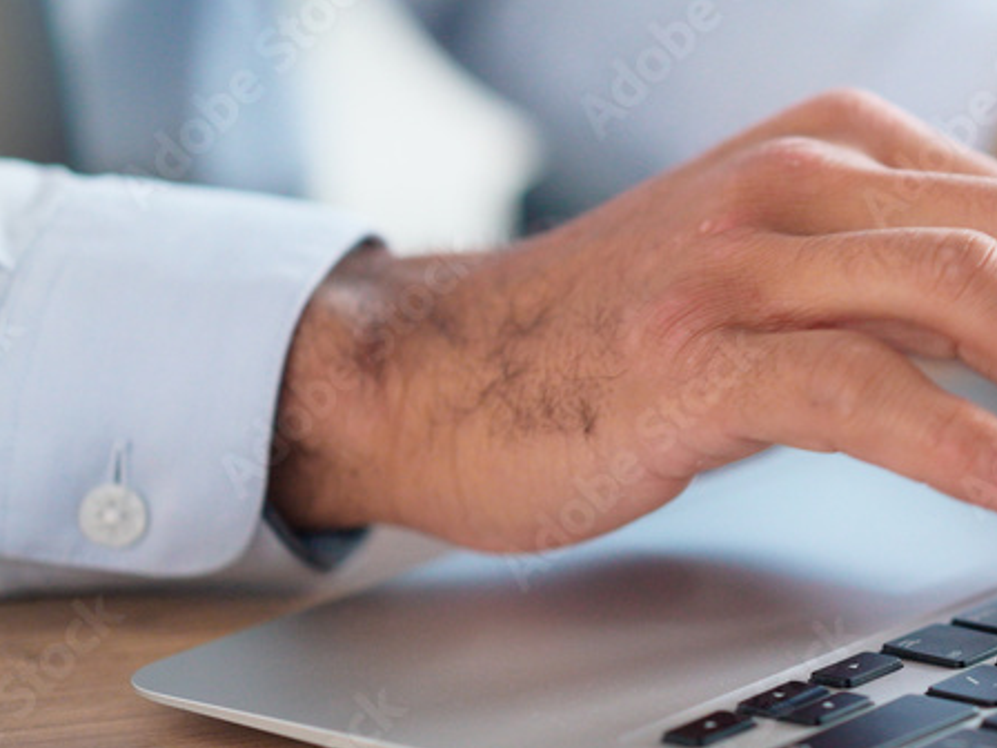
<question>Can the hand, opened 90 millimeters, get around the shirt cuff located at (143,379)? Return JSON.</question>
<answer>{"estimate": true}</answer>
<question>the depth at the shirt cuff located at (143,379)? Answer in millimeters. Roughly is fine. Return JSON.</question>
<answer>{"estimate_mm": 488}</answer>
